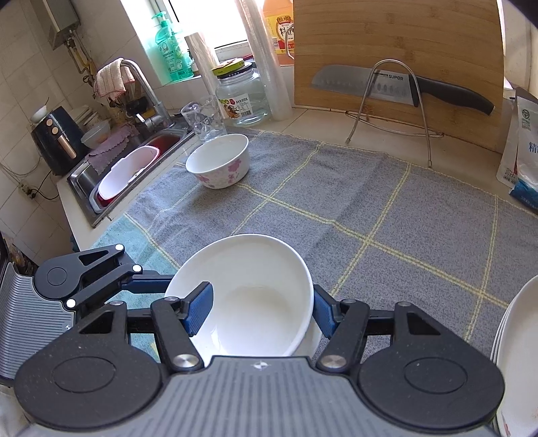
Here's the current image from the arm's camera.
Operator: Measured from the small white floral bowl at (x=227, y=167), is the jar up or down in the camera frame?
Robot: up
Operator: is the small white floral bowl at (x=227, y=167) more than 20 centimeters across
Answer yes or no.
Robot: no
